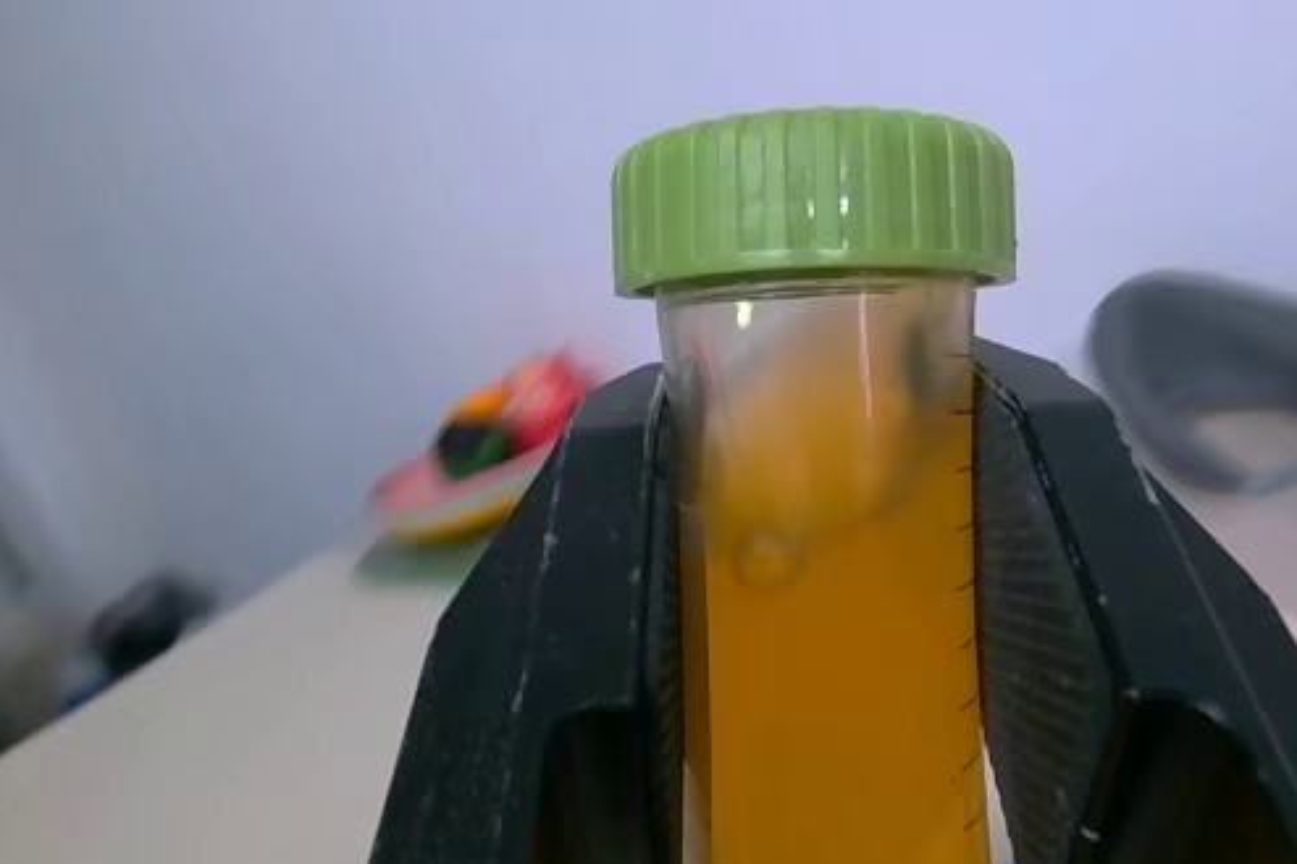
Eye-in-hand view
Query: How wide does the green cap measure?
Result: 1.2 centimeters
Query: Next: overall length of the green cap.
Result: 3.3 centimeters
